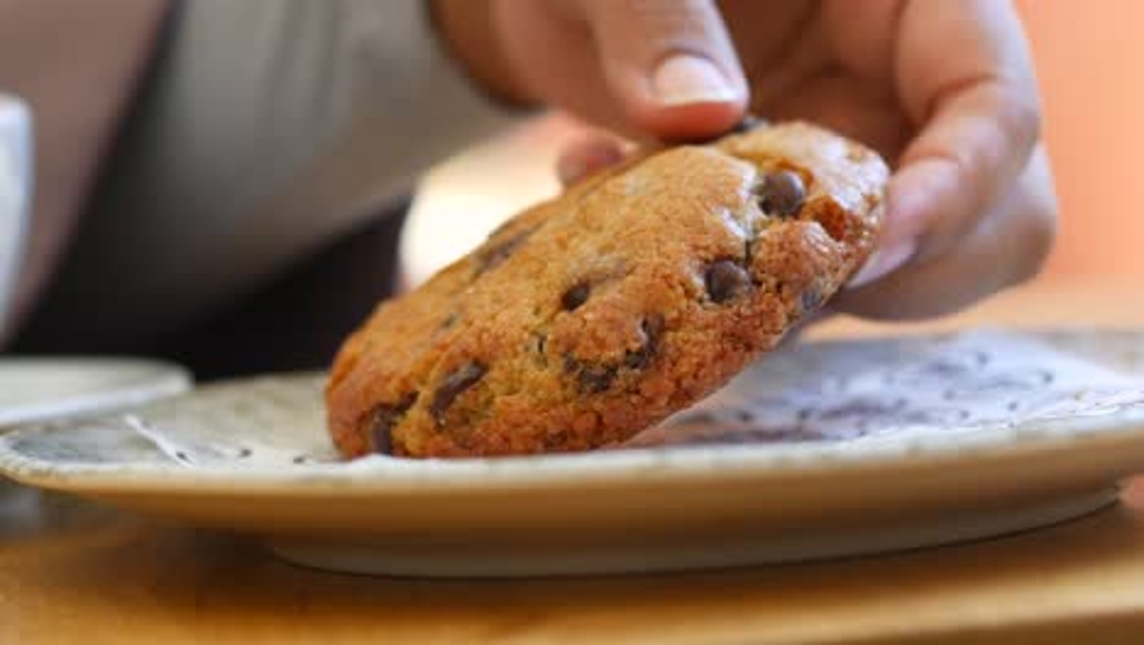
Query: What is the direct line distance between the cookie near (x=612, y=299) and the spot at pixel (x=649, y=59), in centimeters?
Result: 8.4
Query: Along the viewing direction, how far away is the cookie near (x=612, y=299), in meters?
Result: 0.309
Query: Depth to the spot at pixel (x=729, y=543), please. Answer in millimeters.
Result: 282
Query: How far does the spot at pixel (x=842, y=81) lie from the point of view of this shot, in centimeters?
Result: 46.0
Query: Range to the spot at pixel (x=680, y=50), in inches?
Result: 14.9
